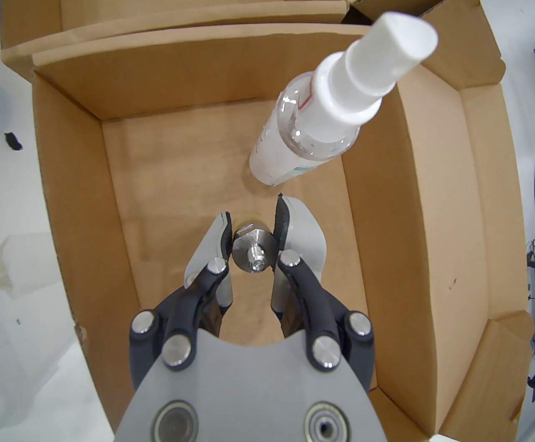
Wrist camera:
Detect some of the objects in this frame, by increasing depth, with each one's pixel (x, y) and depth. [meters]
1. white spray bottle: [320, 114], 0.070 m
2. brown cardboard box: [143, 138], 0.164 m

